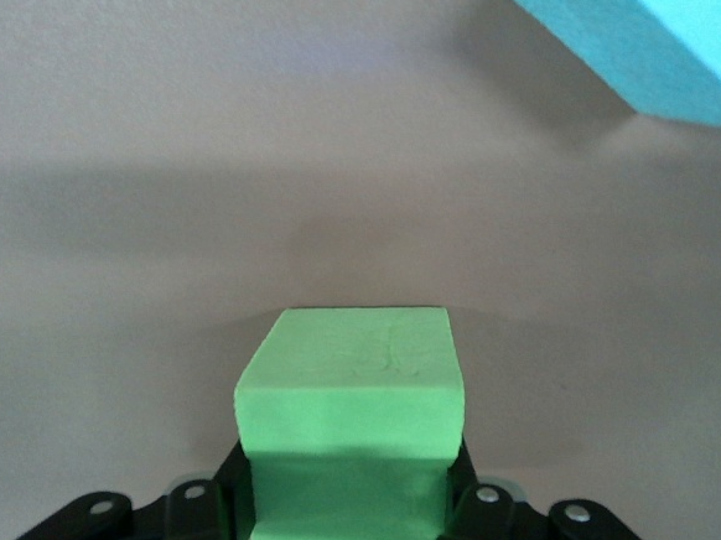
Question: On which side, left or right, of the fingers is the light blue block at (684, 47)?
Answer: right

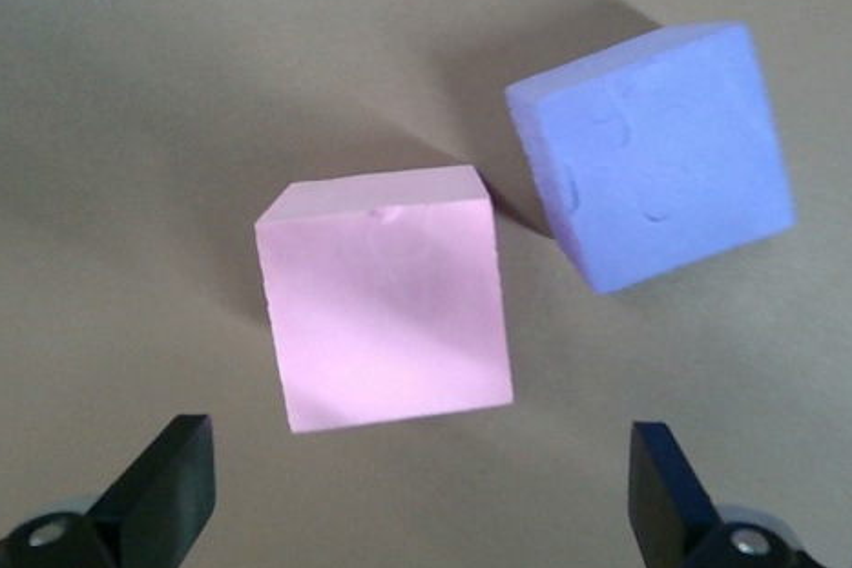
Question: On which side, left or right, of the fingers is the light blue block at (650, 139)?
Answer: right

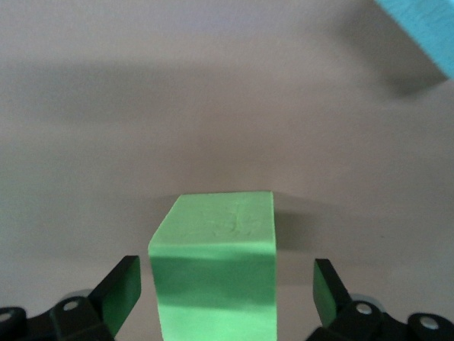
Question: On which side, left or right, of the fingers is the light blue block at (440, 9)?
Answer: right

